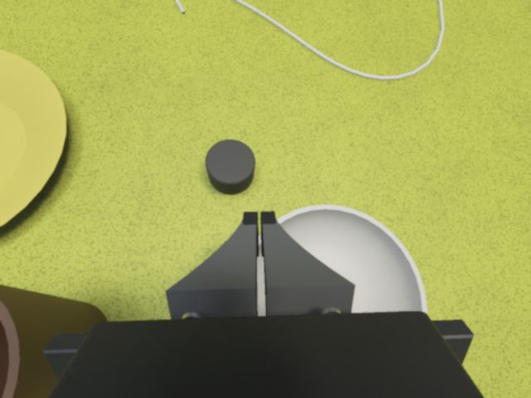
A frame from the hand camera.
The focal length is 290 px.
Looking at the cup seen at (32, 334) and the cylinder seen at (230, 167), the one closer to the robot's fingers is the cylinder.
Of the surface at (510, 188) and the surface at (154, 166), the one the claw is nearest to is the surface at (154, 166).
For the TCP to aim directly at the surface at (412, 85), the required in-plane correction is 146mm to the right and 52mm up.
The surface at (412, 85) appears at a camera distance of 273mm.
